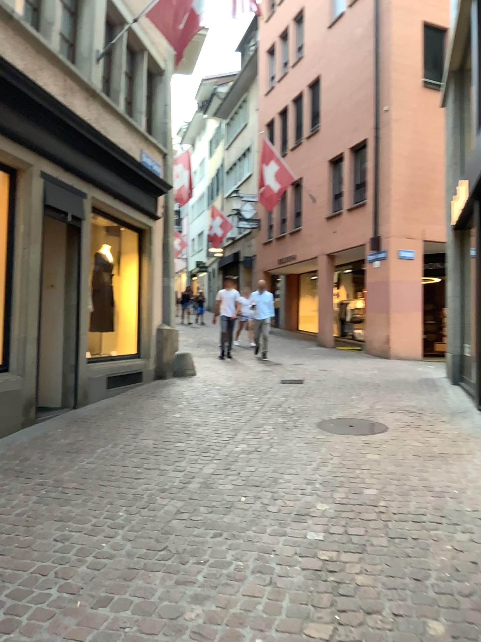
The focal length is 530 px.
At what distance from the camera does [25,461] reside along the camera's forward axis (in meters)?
4.17

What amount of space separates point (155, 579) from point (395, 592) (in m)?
1.09

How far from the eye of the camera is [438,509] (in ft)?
10.6

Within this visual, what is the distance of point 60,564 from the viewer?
2.62m

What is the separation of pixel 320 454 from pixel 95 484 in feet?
5.95

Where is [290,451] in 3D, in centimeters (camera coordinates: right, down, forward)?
(43, 116, 451)

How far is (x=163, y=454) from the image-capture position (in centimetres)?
447

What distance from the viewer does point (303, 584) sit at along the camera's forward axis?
2422 mm

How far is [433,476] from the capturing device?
12.4 ft

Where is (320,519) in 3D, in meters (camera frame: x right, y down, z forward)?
(0.48, 1.20, 3.13)

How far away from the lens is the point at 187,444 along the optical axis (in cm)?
477

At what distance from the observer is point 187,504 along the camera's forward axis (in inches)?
134

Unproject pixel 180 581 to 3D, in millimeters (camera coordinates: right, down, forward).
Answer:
(-272, 1232, 2461)

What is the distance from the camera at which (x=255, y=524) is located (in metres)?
3.08

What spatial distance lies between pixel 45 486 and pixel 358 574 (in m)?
2.21
